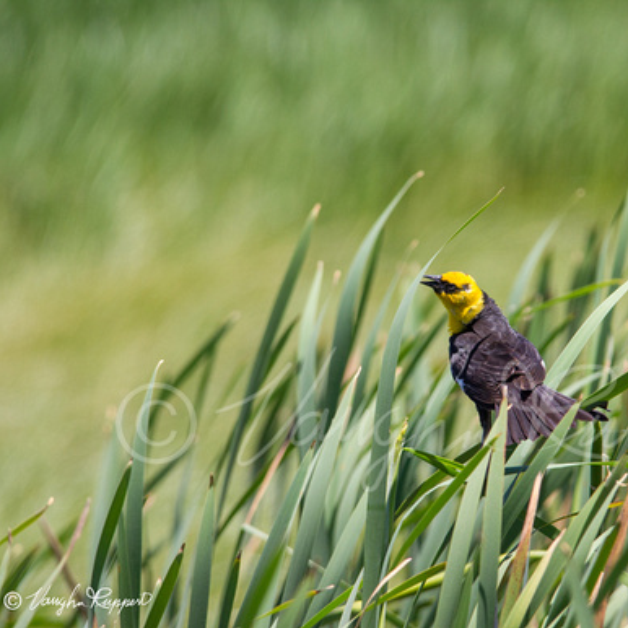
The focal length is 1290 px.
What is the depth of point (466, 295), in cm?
115.8
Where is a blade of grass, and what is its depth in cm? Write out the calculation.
Position in the image: (264, 352)
Edges: (218, 508), (316, 205)
Size in the image = sqrt((316 - 218)^2 + (508 - 205)^2) = 318 px
Real size: about 33.5 cm
Distance = focal length * real size / size in the image = 1290 * 33.5 / 318 = 135.9 cm
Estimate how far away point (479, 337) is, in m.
1.125
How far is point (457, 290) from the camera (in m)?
1.157
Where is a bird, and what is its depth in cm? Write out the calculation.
Position in the image: (498, 363)
Edges: (435, 275), (549, 433)
Size in the image = sqrt((549 - 435)^2 + (433 - 275)^2) = 195 px
Real size: about 16.7 cm
Distance = focal length * real size / size in the image = 1290 * 16.7 / 195 = 110.5 cm
